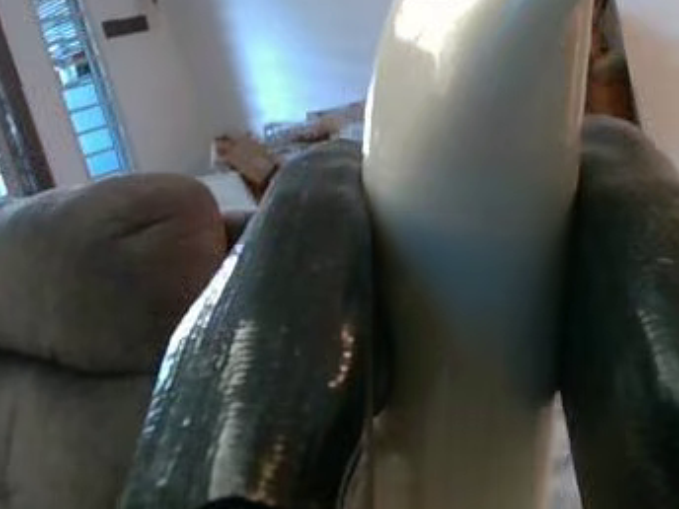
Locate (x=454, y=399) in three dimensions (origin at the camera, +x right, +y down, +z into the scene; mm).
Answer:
(12, 15, 83)

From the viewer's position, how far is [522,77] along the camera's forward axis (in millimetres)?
65

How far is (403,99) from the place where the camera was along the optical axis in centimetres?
7.3

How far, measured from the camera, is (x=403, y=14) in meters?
0.077

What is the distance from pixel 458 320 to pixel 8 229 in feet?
3.374

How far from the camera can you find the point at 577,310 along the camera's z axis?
7.0 centimetres

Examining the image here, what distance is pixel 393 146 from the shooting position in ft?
0.240

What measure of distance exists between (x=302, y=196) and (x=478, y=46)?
0.021m

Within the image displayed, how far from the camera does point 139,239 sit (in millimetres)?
899

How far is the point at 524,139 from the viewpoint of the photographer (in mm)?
67

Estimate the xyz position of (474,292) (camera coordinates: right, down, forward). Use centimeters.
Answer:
(1.3, 0.3, 7.5)

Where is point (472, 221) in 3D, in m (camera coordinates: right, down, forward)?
(0.012, -0.003, 0.071)

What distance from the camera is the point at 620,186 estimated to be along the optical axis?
72 millimetres

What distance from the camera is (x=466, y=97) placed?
0.219ft

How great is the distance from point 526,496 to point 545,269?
1.25 inches
